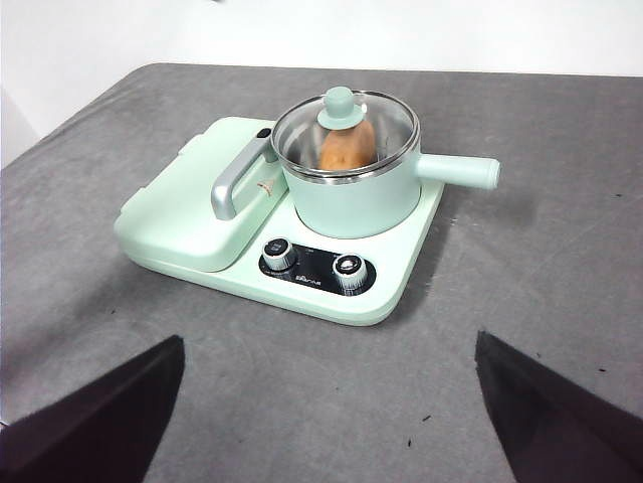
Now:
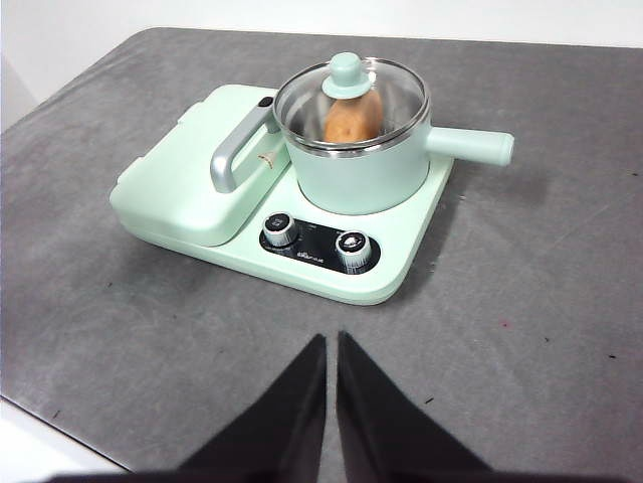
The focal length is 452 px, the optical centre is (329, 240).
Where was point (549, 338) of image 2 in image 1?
[540, 354]
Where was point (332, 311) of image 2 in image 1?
[330, 333]
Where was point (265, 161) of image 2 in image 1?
[264, 189]
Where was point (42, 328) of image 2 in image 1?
[46, 356]
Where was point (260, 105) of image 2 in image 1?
[259, 136]
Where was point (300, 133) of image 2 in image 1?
[297, 162]
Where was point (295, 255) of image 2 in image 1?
[294, 278]
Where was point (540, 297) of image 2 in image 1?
[531, 314]
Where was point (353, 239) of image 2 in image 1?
[349, 262]
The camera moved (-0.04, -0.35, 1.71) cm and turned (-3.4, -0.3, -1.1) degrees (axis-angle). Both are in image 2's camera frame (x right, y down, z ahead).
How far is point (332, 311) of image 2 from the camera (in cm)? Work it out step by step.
Match in image 1: (330, 333)
Lens distortion: small
Corrected for the turn = (330, 333) rotated by (3.4, 0.3, 1.1) degrees = (331, 305)
Parallax in y = 305 − 311 = -6 px, too small to triangulate
Depth by eye ≈ 47.3 cm
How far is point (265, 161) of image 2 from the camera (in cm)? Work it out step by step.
Match in image 1: (264, 189)
Lens distortion: small
Corrected for the turn = (264, 189) rotated by (3.4, 0.3, 1.1) degrees = (267, 160)
Parallax in x = 267 − 265 = 2 px, too small to triangulate
Depth by eye ≈ 52.1 cm
